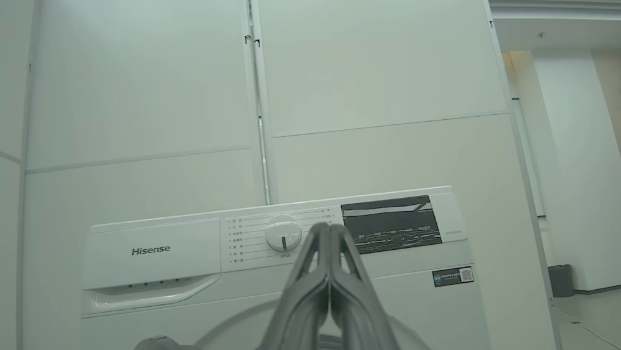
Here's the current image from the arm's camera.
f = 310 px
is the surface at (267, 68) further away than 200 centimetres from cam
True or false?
False
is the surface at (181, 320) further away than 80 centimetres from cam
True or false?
False
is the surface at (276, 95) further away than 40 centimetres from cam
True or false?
True
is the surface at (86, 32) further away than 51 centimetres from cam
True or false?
True
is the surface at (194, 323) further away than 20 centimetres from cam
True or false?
True
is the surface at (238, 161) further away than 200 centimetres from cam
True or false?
False
